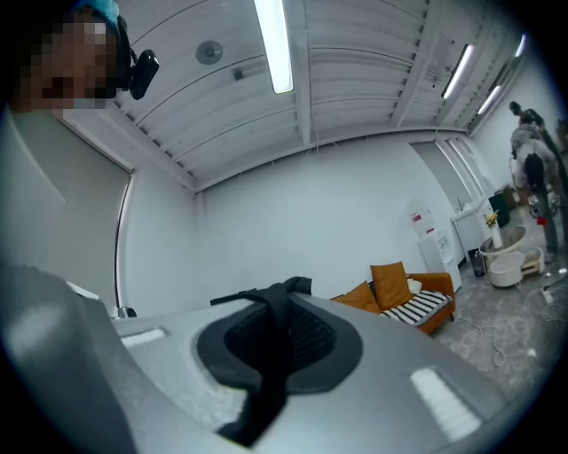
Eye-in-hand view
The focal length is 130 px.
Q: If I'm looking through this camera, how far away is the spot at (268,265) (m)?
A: 1.61 m
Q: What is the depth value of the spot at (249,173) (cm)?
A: 211 cm
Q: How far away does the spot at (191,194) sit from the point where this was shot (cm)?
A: 194 cm
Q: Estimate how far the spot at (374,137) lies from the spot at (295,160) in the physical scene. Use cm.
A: 167 cm
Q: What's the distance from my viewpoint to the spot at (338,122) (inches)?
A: 70 in
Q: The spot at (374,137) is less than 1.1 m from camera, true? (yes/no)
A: No
